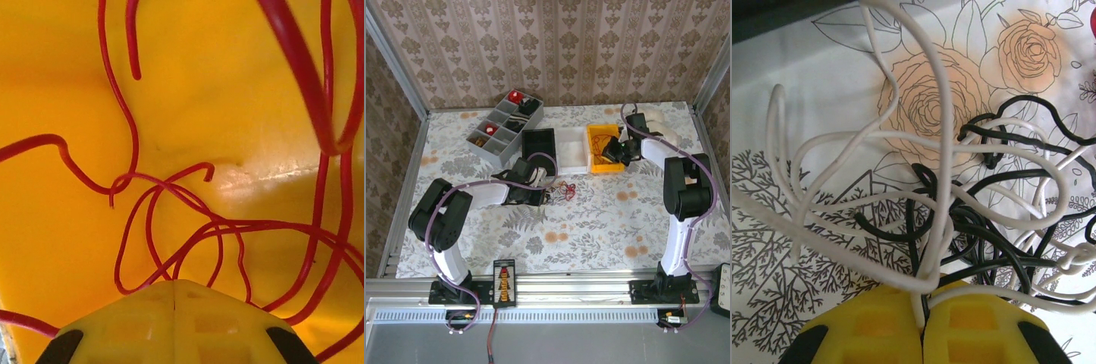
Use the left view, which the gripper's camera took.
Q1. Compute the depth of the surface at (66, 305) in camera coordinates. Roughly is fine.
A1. 105 millimetres

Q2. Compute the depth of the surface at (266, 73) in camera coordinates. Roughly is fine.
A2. 105 millimetres

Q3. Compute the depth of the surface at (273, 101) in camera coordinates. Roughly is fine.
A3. 105 millimetres

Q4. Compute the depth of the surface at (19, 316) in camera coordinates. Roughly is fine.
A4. 90 millimetres

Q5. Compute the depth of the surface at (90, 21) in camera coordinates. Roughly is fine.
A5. 125 millimetres

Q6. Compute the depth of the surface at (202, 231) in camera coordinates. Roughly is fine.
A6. 131 millimetres

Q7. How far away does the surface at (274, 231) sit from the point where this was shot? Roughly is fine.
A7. 115 millimetres

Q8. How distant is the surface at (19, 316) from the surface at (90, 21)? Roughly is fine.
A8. 118 millimetres

